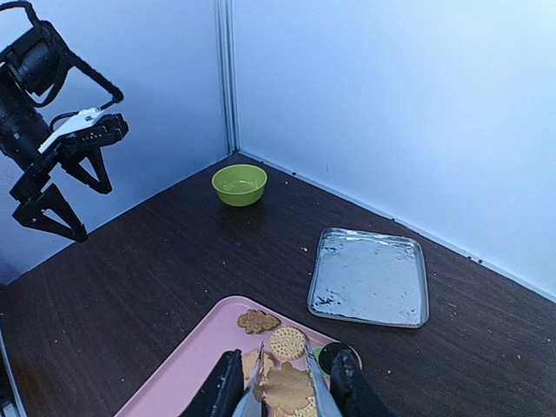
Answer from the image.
- Out of the silver tray and the brown flower cookie at (255, 321), which is closer in? Reply in plain English.
- The brown flower cookie, I think.
- What's the straight distance from the lime-green bowl at (238, 184) over to the brown flower cookie at (255, 321)? Reply in plain English.
- Approximately 0.337 m.
- In the real world, how long is the brown flower cookie at (255, 321)? Reply in plain English.
- Around 0.058 m, longest side.
